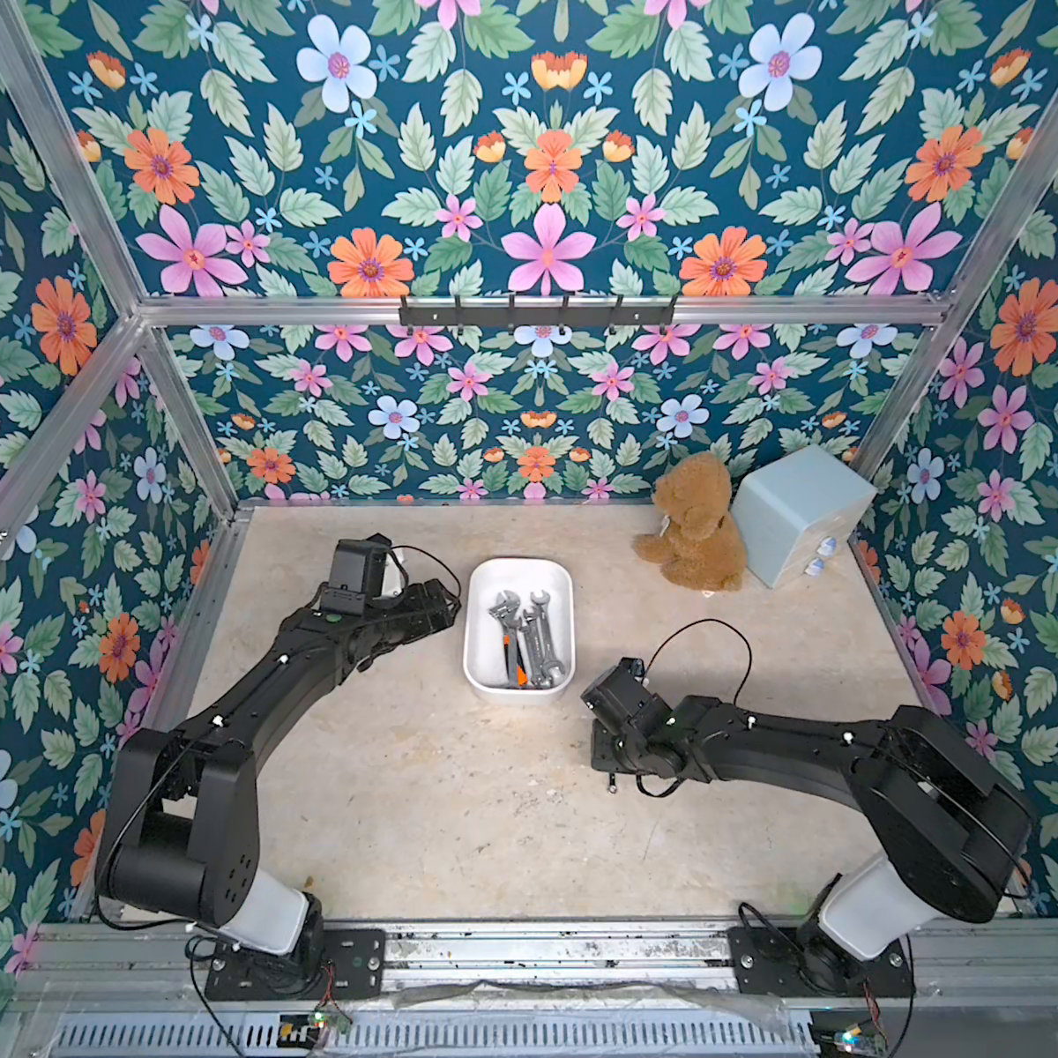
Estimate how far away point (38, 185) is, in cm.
78.0
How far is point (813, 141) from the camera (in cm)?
79.7
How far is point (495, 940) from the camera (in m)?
0.78
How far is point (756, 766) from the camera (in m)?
0.58
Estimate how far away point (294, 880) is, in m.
0.82
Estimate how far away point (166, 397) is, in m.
1.05
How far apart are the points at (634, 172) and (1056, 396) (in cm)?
59.2
